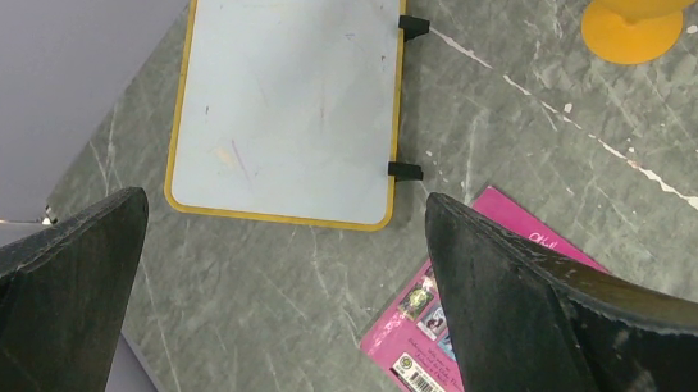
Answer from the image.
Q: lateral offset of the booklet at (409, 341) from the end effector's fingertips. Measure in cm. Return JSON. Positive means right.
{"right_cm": 10.9}
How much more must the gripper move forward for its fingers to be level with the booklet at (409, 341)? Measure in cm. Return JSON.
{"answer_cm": 7.5}
